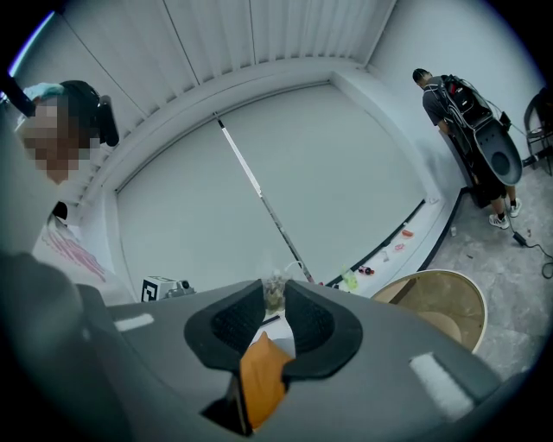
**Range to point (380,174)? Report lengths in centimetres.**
Looks like 108.1 cm.

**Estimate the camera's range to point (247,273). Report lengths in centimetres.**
Its depth is about 94.5 cm.

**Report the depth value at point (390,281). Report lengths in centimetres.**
It's 77.3 cm away.

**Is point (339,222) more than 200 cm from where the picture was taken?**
no

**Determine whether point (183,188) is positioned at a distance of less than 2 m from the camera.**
yes

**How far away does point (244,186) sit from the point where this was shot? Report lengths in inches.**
Depth: 41.7 in.

